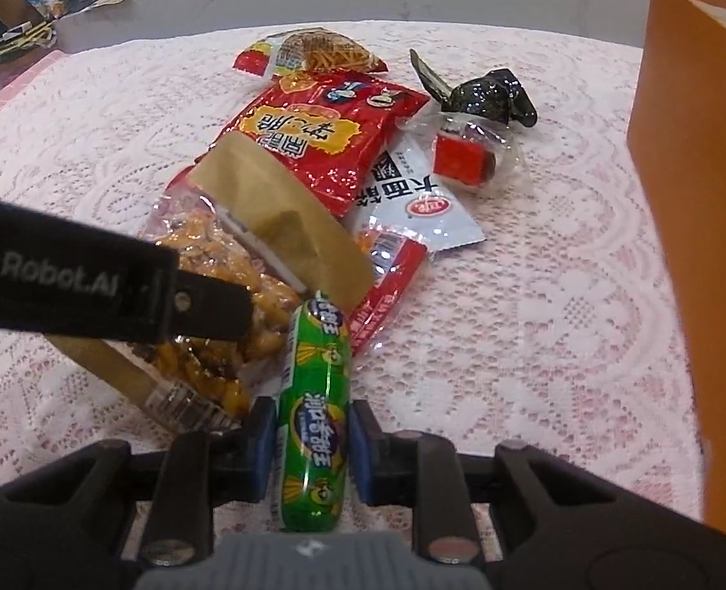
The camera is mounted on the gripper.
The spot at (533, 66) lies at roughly 36.4 cm from the camera.
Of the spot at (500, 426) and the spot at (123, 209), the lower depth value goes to the spot at (500, 426).
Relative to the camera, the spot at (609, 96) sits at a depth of 32.7 cm.
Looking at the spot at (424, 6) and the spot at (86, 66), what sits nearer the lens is the spot at (86, 66).
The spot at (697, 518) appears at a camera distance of 12.8 cm.
